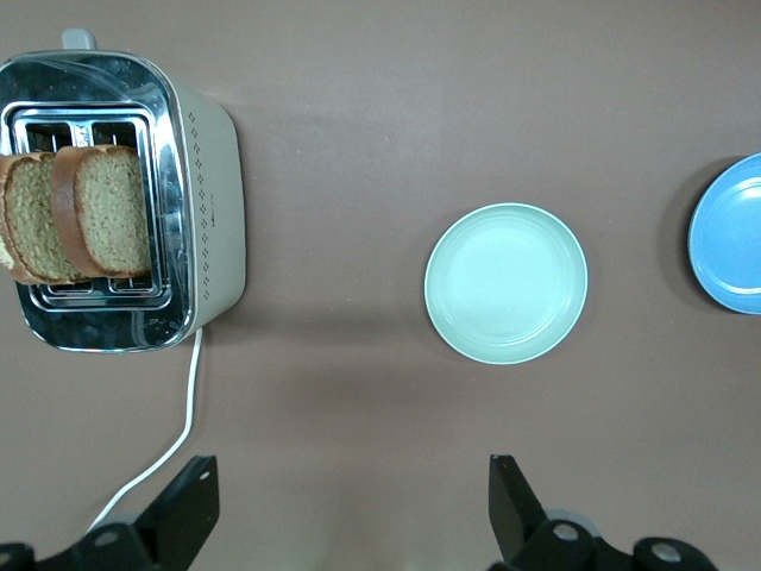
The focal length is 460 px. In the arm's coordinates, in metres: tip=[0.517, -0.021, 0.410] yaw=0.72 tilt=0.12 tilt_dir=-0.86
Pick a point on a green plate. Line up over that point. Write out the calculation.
Green plate: pixel (505, 274)
Going straight down, the gripper lands at: (376, 271)
Offset right in the picture ~ 0.160 m
Offset up in the picture ~ -0.005 m
Picture right, in the arm's axes = (cos(yaw), sin(yaw)) = (cos(0.72), sin(0.72)) = (0.752, 0.659)
Picture up, in the arm's axes = (-sin(yaw), cos(yaw)) = (-0.659, 0.752)
Move = offset right * picture right + offset up * picture up = 0.160 * (0.752, 0.659) + (-0.005) * (-0.659, 0.752) = (0.124, 0.102) m
New position = tip + move = (0.517, -0.021) + (0.124, 0.102) = (0.641, 0.081) m
Length of the move = sqrt(0.124**2 + 0.102**2) = 0.161 m
Lined up before moving (within 0.02 m)? 0.161 >= 0.02, so no
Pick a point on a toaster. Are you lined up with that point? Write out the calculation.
Toaster: pixel (80, 95)
Going straight down, the gripper lands at: (376, 271)
Offset right in the picture ~ -0.228 m
Offset up in the picture ~ 0.174 m
Picture right, in the arm's axes = (cos(yaw), sin(yaw)) = (cos(0.72), sin(0.72)) = (0.752, 0.659)
Picture up, in the arm's axes = (-sin(yaw), cos(yaw)) = (-0.659, 0.752)
Move = offset right * picture right + offset up * picture up = -0.228 * (0.752, 0.659) + 0.174 * (-0.659, 0.752) = (-0.286, -0.019) m
New position = tip + move = (0.517, -0.021) + (-0.286, -0.019) = (0.231, -0.040) m
Length of the move = sqrt((-0.286)**2 + (-0.019)**2) = 0.287 m
Lined up (within 0.02 m)? 0.287 >= 0.02, so no
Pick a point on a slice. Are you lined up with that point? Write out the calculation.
Slice: pixel (99, 196)
Going straight down, the gripper lands at: (376, 271)
Offset right in the picture ~ -0.209 m
Offset up in the picture ~ 0.095 m
Picture right, in the arm's axes = (cos(yaw), sin(yaw)) = (cos(0.72), sin(0.72)) = (0.752, 0.659)
Picture up, in the arm's axes = (-sin(yaw), cos(yaw)) = (-0.659, 0.752)
Move = offset right * picture right + offset up * picture up = -0.209 * (0.752, 0.659) + 0.095 * (-0.659, 0.752) = (-0.220, -0.066) m
New position = tip + move = (0.517, -0.021) + (-0.220, -0.066) = (0.297, -0.087) m
Length of the move = sqrt((-0.220)**2 + (-0.066)**2) = 0.230 m
Lined up (within 0.02 m)? 0.230 >= 0.02, so no
